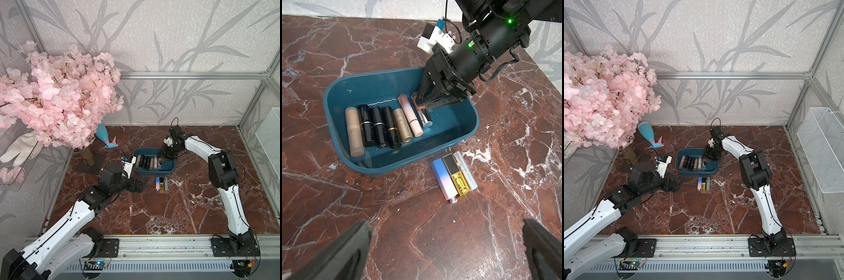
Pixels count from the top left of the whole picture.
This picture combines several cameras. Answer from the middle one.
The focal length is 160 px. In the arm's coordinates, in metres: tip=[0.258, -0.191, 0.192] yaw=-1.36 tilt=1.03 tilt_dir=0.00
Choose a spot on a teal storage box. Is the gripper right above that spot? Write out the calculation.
Teal storage box: at (416, 157)
Where the gripper would land: (406, 233)
Gap right in the image: about -0.005 m (measured parallel to the ground, though from here the point appears right of the landing spot)
Gap up in the image: about 0.092 m
Image right, in the arm's axes = (cos(yaw), sin(yaw)) = (cos(-1.36), sin(-1.36)) = (0.209, -0.978)
Image up, in the arm's axes = (-sin(yaw), cos(yaw)) = (0.978, 0.209)
Move = gap right * image right + gap up * image up = -0.005 * (0.209, -0.978) + 0.092 * (0.978, 0.209) = (0.089, 0.024) m
Goal = tip + move = (0.258, -0.191) + (0.089, 0.024) = (0.347, -0.167) m
Length of the move = sqrt(0.089^2 + 0.024^2) = 0.092 m
Lined up (within 0.02 m)? 0.092 >= 0.02, so no
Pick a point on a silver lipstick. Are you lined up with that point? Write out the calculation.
Silver lipstick: at (425, 117)
Where the gripper would land: (406, 233)
Gap right in the image: about 0.011 m
Gap up in the image: about 0.195 m
Image right, in the arm's axes = (cos(yaw), sin(yaw)) = (cos(-1.36), sin(-1.36)) = (0.209, -0.978)
Image up, in the arm's axes = (-sin(yaw), cos(yaw)) = (0.978, 0.209)
Move = gap right * image right + gap up * image up = 0.011 * (0.209, -0.978) + 0.195 * (0.978, 0.209) = (0.193, 0.030) m
Goal = tip + move = (0.258, -0.191) + (0.193, 0.030) = (0.451, -0.161) m
Length of the move = sqrt(0.193^2 + 0.030^2) = 0.195 m
Lined up (within 0.02 m)? 0.195 >= 0.02, so no
